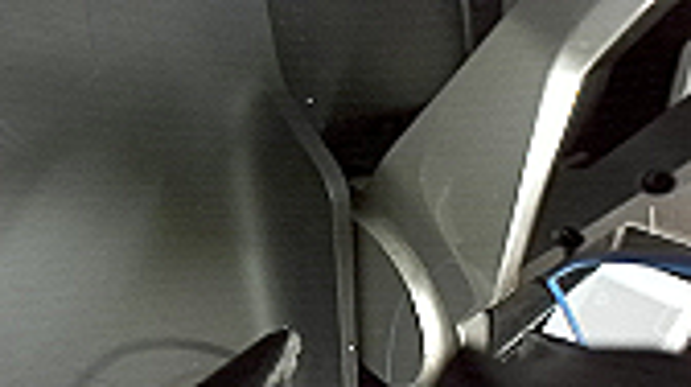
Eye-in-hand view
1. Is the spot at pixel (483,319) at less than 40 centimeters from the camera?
yes
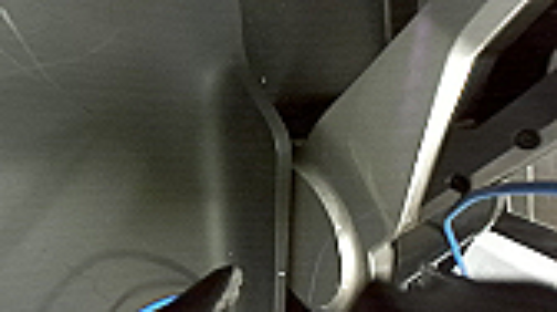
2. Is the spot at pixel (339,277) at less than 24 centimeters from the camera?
yes
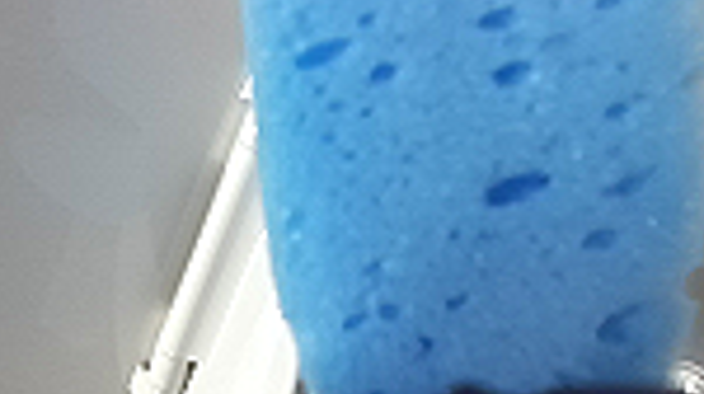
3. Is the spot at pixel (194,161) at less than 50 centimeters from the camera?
yes
